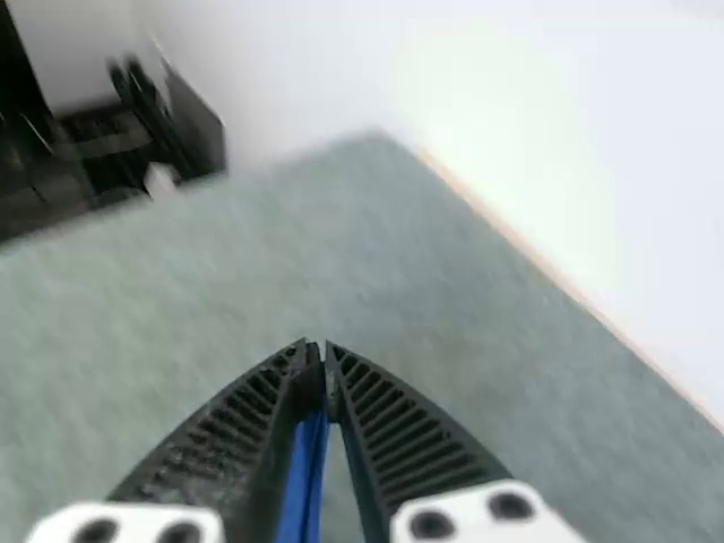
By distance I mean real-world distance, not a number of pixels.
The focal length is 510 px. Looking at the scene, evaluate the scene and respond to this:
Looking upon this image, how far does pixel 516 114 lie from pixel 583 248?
10.9cm

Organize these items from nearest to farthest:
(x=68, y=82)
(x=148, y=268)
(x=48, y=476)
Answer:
(x=48, y=476), (x=148, y=268), (x=68, y=82)

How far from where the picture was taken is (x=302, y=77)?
580 millimetres

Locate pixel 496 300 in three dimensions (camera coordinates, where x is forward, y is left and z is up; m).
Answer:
(0.379, -0.104, -0.027)

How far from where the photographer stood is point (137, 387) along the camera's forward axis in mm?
342

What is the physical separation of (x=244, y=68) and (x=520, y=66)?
1.421ft

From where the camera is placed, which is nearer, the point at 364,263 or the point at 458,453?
the point at 458,453

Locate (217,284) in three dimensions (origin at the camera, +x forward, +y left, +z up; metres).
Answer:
(0.387, 0.104, -0.016)

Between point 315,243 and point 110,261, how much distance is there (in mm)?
159

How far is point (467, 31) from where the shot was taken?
1.226 feet

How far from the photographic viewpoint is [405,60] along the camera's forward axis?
1.437 ft

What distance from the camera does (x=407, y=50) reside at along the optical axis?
43.1 cm

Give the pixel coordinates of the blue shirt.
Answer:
(303, 464)

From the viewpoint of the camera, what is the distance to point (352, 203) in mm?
433

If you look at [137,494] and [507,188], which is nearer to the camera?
[137,494]

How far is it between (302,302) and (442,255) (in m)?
0.116

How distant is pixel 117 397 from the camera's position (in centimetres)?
33.8

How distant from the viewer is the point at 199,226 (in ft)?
1.375
